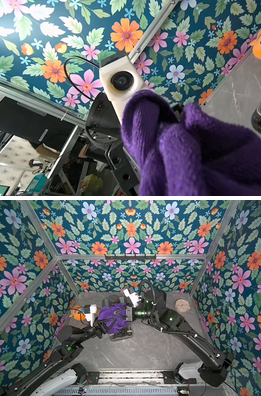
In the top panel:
What's the depth of point (x=154, y=170) in this frame?
Options: 68 millimeters | 124 millimeters | 227 millimeters

68 millimeters

Give me the range from the camera to point (x=178, y=78).
Options: 681 millimeters | 168 millimeters | 338 millimeters

681 millimeters

distance camera point (x=119, y=19)
Options: 561 millimeters | 3201 millimeters | 1002 millimeters | 1791 millimeters

561 millimeters

What's the z-distance of point (x=90, y=94) from the camera?
Options: 710 millimeters | 154 millimeters | 1527 millimeters | 330 millimeters

710 millimeters

distance from camera to point (x=58, y=79)?
Options: 347 millimeters | 680 millimeters

680 millimeters

From where this photo was taken, how far away is point (x=171, y=65)?
Options: 650 millimeters | 192 millimeters | 104 millimeters | 353 millimeters

650 millimeters

How far does the camera sit from point (x=6, y=64)?
Options: 270 millimeters | 419 millimeters | 649 millimeters

649 millimeters

